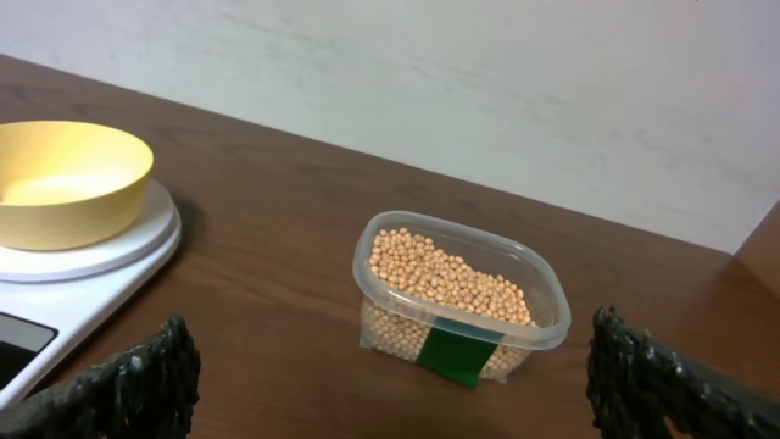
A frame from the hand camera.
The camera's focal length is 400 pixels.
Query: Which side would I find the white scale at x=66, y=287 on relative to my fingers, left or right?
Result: Left.
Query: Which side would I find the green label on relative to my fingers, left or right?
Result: Right.
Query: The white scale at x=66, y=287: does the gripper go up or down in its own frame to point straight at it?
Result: Down.
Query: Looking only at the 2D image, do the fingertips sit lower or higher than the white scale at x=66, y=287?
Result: Lower.
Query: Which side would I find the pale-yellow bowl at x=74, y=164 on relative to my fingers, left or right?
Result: Left.
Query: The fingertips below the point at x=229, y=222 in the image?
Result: Yes.
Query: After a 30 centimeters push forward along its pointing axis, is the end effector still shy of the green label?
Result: No.
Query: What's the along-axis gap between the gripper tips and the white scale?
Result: 14.3 centimeters.
